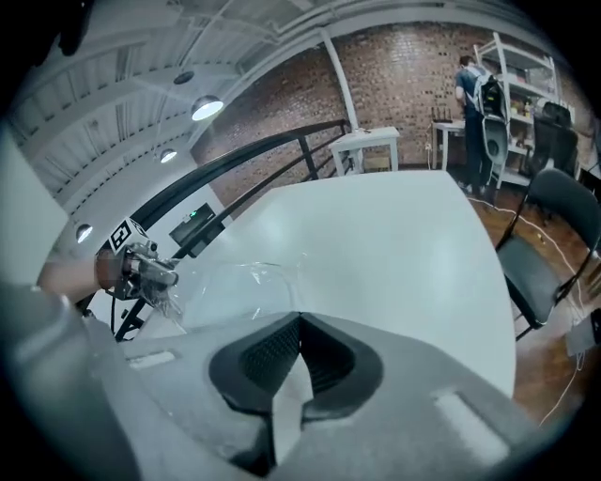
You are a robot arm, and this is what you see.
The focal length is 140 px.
[INFO] distance from camera to the surface at (x=396, y=300): 12 cm.
[INFO] estimated depth of the surface at (x=400, y=147): 176 cm.
[INFO] farther one between the surface at (x=310, y=276) and the surface at (x=352, y=225): The surface at (x=352, y=225).
[INFO] the surface at (x=291, y=142) camera distance: 249 cm.
[INFO] range the surface at (x=270, y=128) to the surface at (x=291, y=142): 54 cm.
[INFO] the surface at (x=313, y=146) z-depth: 239 cm.
[INFO] depth to the surface at (x=270, y=128): 241 cm.
